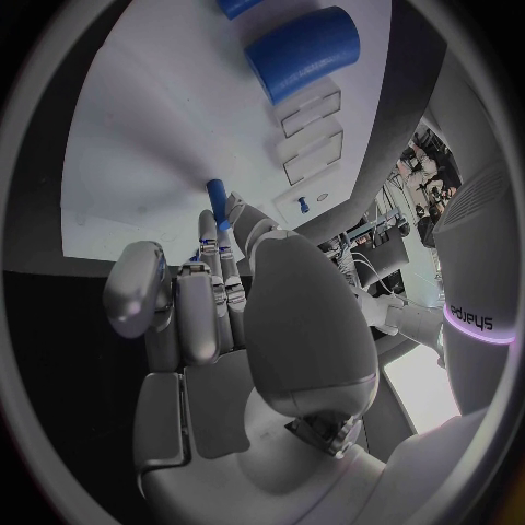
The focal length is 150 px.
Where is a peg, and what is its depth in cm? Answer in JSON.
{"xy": [218, 199], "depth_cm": 12.4}
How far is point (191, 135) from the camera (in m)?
0.09
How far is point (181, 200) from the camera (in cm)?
14.1
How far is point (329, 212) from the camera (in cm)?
36.1
